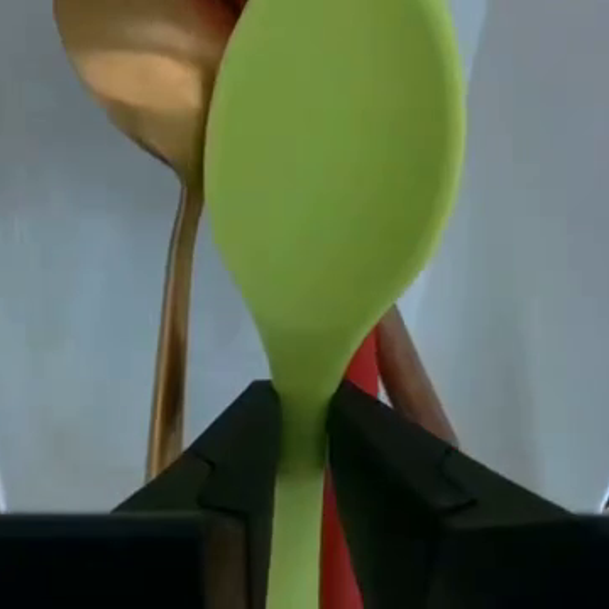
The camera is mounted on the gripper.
**Question:** Knock the gold spoon located at (144,102) into the green silicone spoon located at (330,186): which way does the green silicone spoon located at (330,186) go on camera, left or right?
**Answer:** right

**Question:** If x increases rightward in the image, is the image x of the green silicone spoon located at (330,186) minus the image x of the gold spoon located at (144,102) negative or positive?
**Answer:** positive

